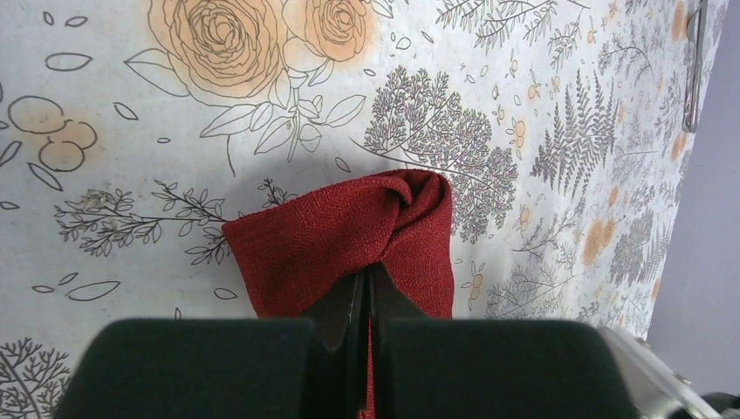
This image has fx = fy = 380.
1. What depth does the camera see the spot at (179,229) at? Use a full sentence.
The camera sees the spot at (179,229) at a depth of 4.3 inches.
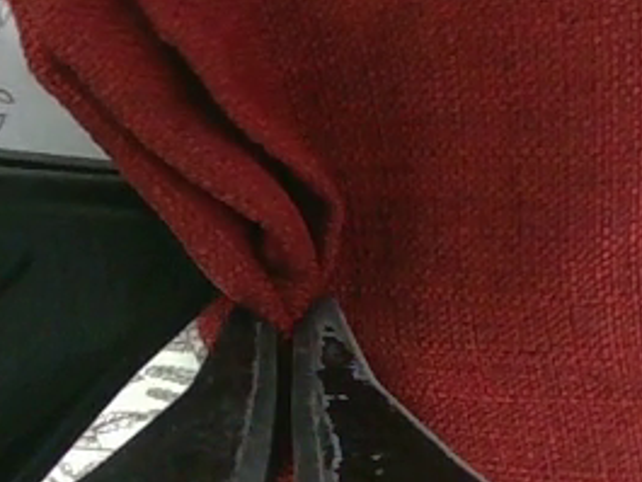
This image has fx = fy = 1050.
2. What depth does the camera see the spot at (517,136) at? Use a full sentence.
The camera sees the spot at (517,136) at a depth of 5.2 inches.
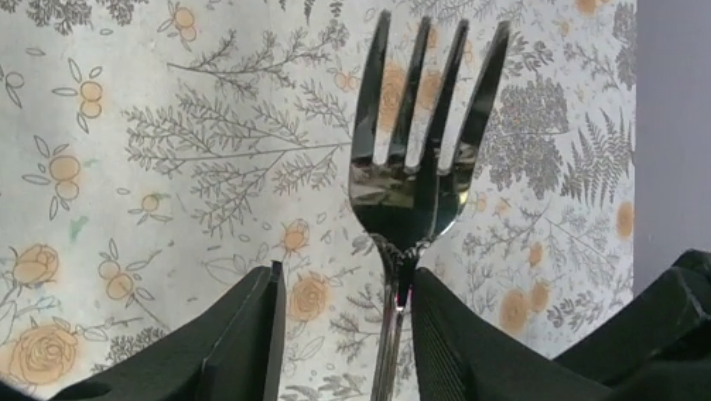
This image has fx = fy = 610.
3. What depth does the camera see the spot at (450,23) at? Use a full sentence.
The camera sees the spot at (450,23) at a depth of 17.3 inches.
